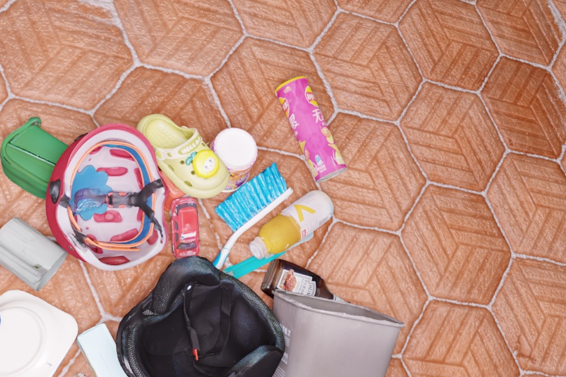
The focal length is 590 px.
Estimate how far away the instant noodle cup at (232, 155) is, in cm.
112.3
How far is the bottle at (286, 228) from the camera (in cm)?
113.3
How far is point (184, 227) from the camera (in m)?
1.040
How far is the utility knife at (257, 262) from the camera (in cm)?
114.0
